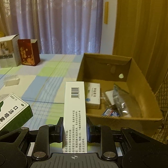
depth to the cardboard box at (x=120, y=104) - 0.340 m
the spot at (x=148, y=68) or the spot at (x=51, y=127) farther away - the spot at (x=148, y=68)
camera-to-spot at (x=122, y=100) distance - 0.349 m
the spot at (x=11, y=123) observed depth - 0.150 m
lens-to-spot at (x=132, y=58) distance - 0.471 m
depth to the spot at (x=77, y=50) - 1.647 m
